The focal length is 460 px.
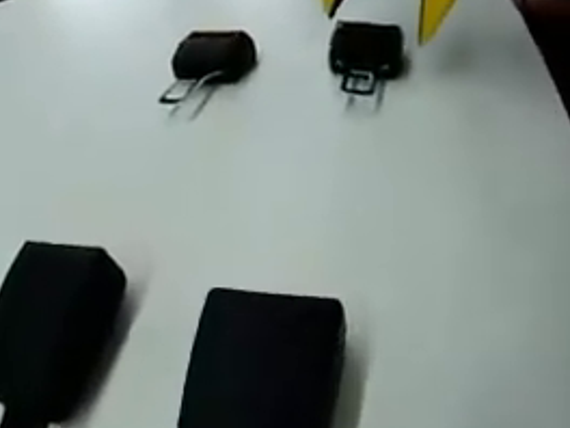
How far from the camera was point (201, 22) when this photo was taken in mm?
379

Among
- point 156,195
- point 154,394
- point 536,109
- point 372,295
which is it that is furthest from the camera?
point 536,109

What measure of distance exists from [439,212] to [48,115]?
0.277 meters

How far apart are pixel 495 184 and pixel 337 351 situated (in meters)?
0.135

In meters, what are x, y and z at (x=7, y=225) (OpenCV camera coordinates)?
(-0.160, 0.002, 0.232)

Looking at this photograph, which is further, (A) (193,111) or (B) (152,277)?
(A) (193,111)

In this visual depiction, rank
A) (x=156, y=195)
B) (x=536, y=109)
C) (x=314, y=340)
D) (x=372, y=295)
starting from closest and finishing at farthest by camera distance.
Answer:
(x=314, y=340)
(x=372, y=295)
(x=156, y=195)
(x=536, y=109)

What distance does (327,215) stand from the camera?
0.696 ft

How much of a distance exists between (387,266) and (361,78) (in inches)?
5.79

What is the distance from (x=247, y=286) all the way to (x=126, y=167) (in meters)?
0.112

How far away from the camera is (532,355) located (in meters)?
0.156

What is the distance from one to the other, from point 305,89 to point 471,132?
105 mm

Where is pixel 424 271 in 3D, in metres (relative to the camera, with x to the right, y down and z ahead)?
(0.059, 0.023, 0.187)

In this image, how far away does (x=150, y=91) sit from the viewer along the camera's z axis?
12.00 inches

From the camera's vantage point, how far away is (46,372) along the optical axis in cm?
14.3

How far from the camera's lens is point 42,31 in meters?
0.450

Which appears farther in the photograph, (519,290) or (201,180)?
(201,180)

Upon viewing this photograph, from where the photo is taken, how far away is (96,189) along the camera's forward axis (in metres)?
0.242

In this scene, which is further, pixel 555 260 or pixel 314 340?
pixel 555 260

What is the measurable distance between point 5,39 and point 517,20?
0.564m

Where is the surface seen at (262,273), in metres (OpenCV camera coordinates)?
(-0.010, 0.025, 0.193)

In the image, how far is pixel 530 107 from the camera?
26.3 cm

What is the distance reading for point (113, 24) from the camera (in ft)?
1.358
